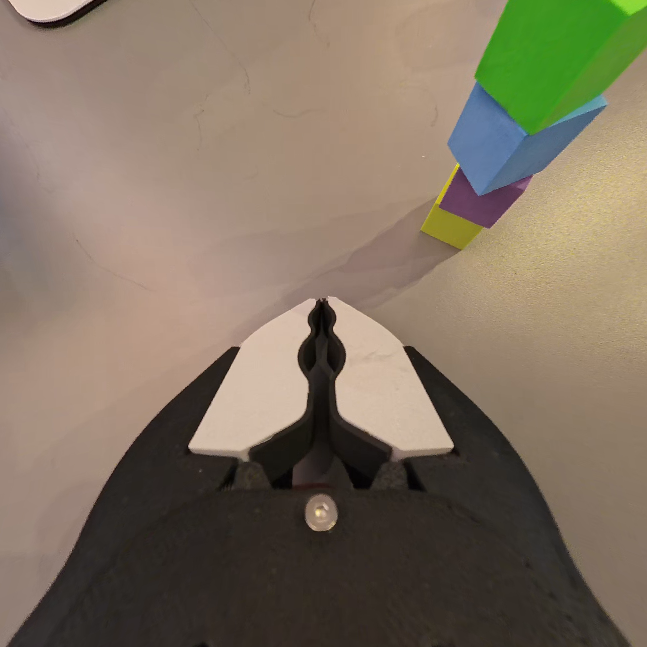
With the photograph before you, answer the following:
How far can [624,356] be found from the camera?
0.438ft

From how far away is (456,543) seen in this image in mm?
45

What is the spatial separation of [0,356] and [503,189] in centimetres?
26.1

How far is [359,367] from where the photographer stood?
0.281 feet

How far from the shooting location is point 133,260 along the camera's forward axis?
157 mm

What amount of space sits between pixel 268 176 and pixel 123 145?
0.10 metres

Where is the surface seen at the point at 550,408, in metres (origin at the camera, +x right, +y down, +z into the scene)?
(0.110, 0.041, 0.131)

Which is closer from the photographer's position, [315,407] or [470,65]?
[315,407]

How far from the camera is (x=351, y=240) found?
15.2 centimetres

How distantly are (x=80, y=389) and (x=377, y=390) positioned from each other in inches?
6.35

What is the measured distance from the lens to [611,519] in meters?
0.12

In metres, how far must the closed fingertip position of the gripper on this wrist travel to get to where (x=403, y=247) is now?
0.06

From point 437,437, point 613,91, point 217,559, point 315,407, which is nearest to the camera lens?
point 217,559

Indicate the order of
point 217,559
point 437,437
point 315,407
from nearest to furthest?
point 217,559
point 437,437
point 315,407

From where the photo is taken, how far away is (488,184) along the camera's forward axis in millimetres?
92

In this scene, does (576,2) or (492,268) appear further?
(492,268)

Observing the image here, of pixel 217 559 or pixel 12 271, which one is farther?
pixel 12 271

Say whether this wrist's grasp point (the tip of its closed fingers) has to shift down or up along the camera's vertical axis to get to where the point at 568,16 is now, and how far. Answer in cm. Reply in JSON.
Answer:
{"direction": "up", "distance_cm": 5.2}

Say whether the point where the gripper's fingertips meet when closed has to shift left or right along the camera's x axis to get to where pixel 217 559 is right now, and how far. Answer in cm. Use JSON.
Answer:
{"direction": "left", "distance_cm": 1.7}

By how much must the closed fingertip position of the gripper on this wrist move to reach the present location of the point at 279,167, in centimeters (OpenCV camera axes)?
(-2.6, -8.3, 2.0)

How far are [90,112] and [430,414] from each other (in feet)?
0.87

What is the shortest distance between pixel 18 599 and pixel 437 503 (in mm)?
208

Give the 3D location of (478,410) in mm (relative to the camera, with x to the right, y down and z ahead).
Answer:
(41, 23, 72)

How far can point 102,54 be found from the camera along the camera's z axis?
0.18 meters

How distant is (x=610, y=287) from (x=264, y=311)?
0.593ft

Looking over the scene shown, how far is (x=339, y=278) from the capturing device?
0.15 metres

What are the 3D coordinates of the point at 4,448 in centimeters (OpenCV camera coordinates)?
(-16.7, 6.5, 14.2)
